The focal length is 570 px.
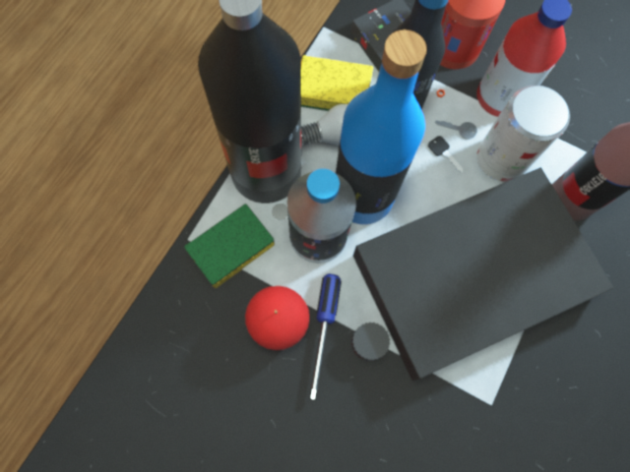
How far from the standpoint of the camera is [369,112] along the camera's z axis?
0.483 metres

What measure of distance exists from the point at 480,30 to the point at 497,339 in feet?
1.196

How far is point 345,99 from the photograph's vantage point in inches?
27.82

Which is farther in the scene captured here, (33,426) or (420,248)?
(33,426)

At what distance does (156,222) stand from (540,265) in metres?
0.932

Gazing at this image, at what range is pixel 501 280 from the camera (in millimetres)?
627

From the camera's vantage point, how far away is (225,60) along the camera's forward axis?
17.62 inches

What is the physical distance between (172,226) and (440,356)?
87.1 centimetres

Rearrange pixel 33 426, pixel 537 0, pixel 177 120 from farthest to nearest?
pixel 177 120 → pixel 33 426 → pixel 537 0

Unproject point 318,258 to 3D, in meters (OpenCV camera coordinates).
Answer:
(0.004, 0.025, 0.651)

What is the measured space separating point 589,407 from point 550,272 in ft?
0.516

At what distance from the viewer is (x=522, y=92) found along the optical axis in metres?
0.609

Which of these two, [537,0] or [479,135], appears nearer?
[479,135]

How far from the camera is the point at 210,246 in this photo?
65.4cm

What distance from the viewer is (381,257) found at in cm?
63.2

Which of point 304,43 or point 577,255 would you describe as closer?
point 577,255

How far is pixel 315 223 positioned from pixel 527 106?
0.262m

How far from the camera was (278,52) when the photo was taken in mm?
455

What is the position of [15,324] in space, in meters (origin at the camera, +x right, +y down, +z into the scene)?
(-0.658, 0.196, 1.251)

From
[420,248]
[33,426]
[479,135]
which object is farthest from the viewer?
[33,426]

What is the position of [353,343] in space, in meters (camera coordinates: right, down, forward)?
(0.043, 0.118, 0.624)

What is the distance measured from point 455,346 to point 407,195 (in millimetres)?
198

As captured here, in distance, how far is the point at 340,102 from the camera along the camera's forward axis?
708 mm
